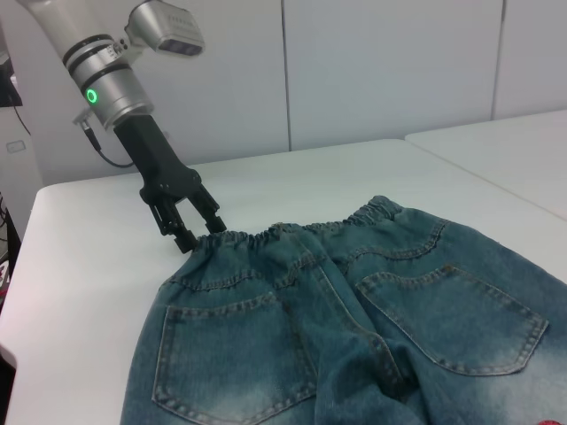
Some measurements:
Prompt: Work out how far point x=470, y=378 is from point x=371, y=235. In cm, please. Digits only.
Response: 19.7

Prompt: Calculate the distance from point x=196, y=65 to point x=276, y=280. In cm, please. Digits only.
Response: 43.2

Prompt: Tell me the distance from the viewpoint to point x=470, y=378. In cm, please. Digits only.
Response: 36.2

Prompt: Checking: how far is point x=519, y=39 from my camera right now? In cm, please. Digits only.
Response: 90.8

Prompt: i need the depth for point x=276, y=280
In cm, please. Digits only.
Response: 48.7

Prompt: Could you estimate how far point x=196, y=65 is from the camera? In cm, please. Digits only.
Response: 79.2

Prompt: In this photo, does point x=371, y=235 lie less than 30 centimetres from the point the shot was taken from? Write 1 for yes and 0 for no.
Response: 0

